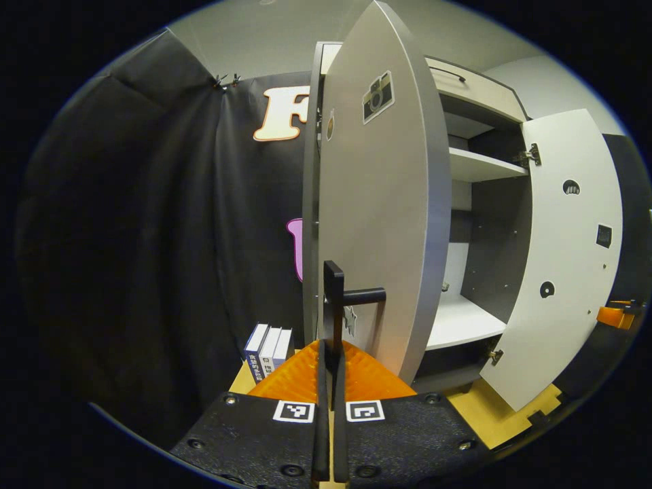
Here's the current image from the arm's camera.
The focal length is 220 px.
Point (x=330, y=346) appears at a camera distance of 11 cm.
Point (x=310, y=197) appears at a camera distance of 30 cm.
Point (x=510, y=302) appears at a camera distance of 39 cm.
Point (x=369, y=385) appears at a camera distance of 8 cm.
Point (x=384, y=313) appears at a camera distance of 12 cm.
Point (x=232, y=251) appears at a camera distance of 75 cm.
